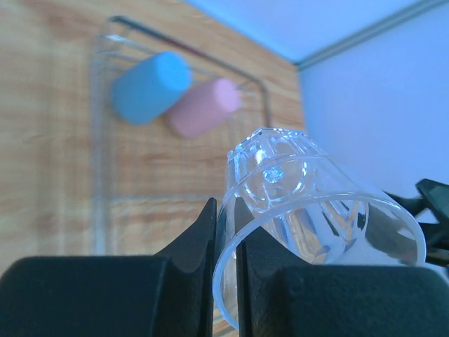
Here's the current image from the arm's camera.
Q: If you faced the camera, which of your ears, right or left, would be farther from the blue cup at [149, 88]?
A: left
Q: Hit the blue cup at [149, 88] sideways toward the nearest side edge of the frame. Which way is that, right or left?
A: left
